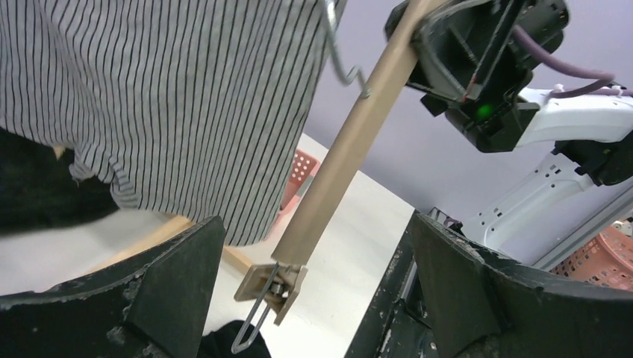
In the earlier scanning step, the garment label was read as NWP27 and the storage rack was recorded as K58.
Query: The spot at (269,286) is how far from the camera? No need to be exact.
Result: About 165 mm
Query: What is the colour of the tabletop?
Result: The tabletop is white.
Query: the depth at the spot at pixel (331,297)? No need to be exact.
Result: About 535 mm
Query: What's the z-distance of the spot at pixel (117,312) from the camera? No need to be exact.
Result: About 72 mm
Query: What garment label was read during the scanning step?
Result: NWP27
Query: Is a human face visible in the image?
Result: No, none is visible.
Query: How far does the spot at pixel (380,167) lie from the point of view of this shot? No need to be exact.
Result: About 937 mm
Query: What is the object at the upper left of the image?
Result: A striped piece of fabric
